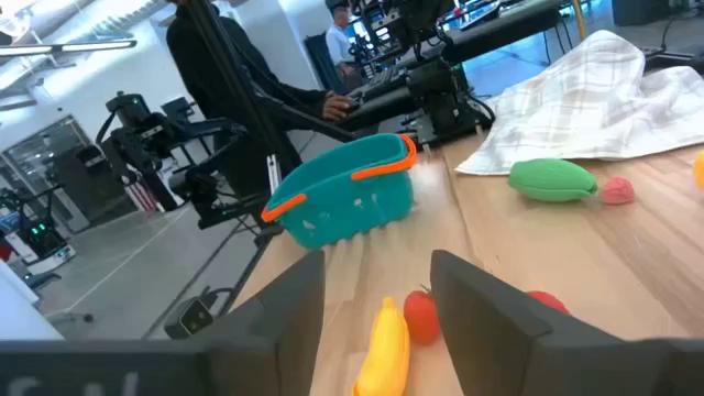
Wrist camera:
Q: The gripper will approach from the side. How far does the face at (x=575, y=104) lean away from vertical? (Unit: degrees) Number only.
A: 57
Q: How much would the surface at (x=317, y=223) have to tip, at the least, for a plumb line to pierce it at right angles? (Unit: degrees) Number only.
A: 77
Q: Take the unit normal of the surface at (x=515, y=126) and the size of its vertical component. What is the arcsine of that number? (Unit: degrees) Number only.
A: 79
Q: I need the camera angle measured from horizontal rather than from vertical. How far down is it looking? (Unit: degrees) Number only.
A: 22
